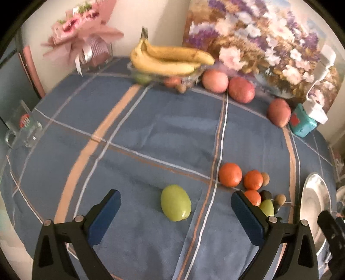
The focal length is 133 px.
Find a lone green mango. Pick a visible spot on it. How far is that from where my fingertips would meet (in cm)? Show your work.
Where the fingertips would meet: pixel (174, 185), depth ≈ 13.1 cm
Lone green mango: pixel (176, 202), depth ≈ 15.0 cm
Forward = object depth − fingertip depth = 15.0 − 13.1 = 1.9 cm
Right of the fingertips ≈ 0.2 cm
Down from the fingertips ≈ 2.7 cm
Total distance = √(forward² + right² + down²) = √(1.9² + 0.2² + 2.7²) = 3.3 cm
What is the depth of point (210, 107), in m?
0.28
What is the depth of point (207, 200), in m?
0.18
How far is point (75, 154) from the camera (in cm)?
19.5
